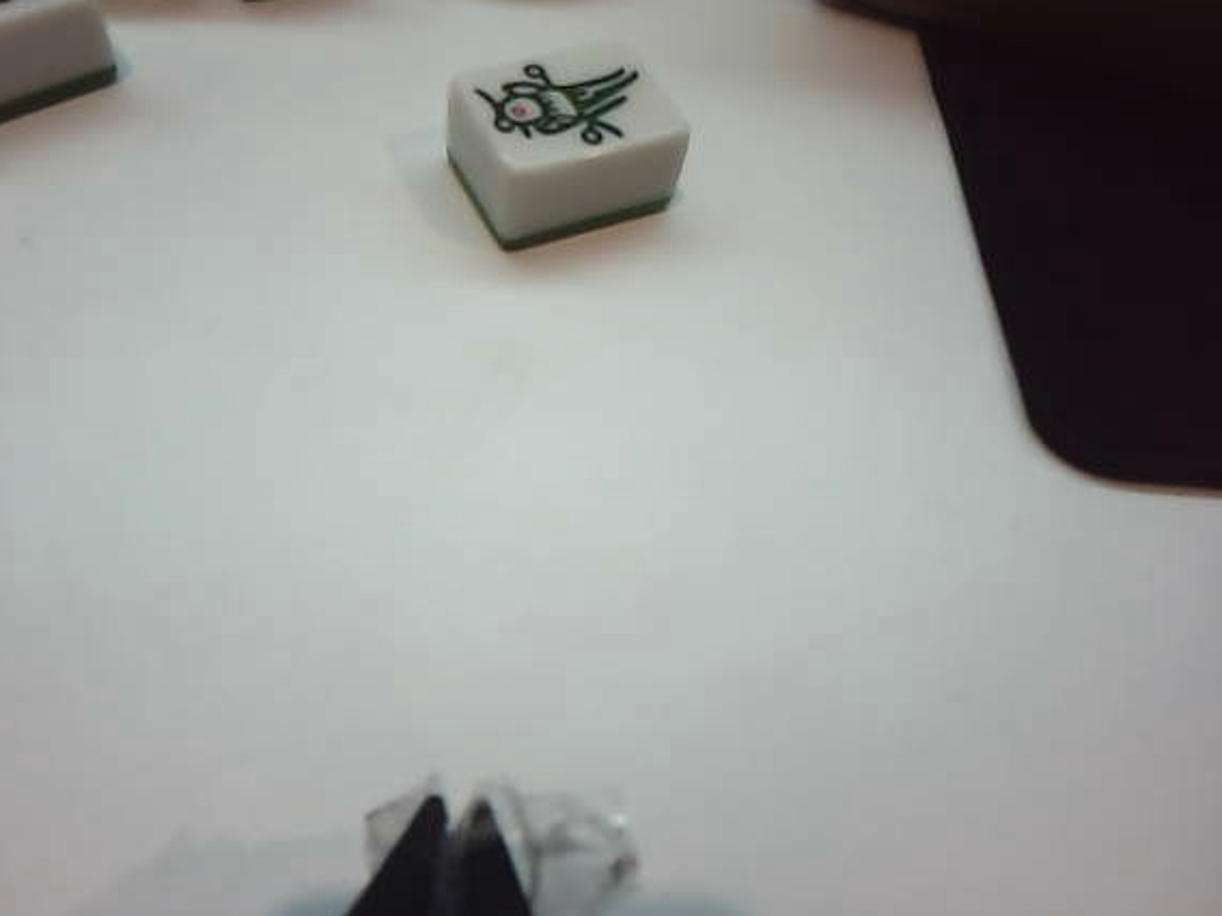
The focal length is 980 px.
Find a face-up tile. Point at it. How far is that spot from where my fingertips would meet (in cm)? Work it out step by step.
Where the fingertips would meet: pixel (455, 838), depth ≈ 9.5 cm
Face-up tile: pixel (565, 143), depth ≈ 19.8 cm
Forward = object depth − fingertip depth = 19.8 − 9.5 = 10.3 cm
Right of the fingertips ≈ 1.2 cm
Down from the fingertips ≈ -9.9 cm
Straight-line distance = √(forward² + right² + down²) = √(10.3² + 1.2² + (-9.9)²) = 14.3 cm
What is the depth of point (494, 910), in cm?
8.0
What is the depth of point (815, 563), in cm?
17.8
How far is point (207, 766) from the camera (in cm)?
14.7
